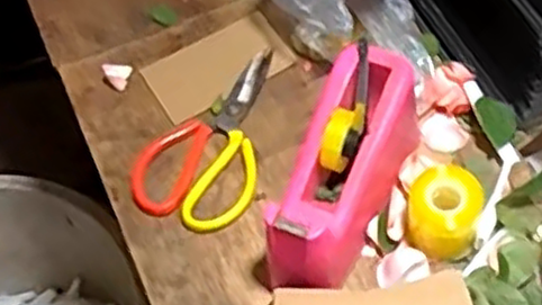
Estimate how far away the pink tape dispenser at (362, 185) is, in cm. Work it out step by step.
Endpoints: (397, 53), (287, 288)
Physical size ~ 21.6 cm
Size in the image = sqrt((397 - 287)**2 + (288 - 53)**2) = 259 px
Focal length ~ 800 px
Distance = focal length * physical size / size in the image = 800 * 21.6 / 259 = 66.7 cm
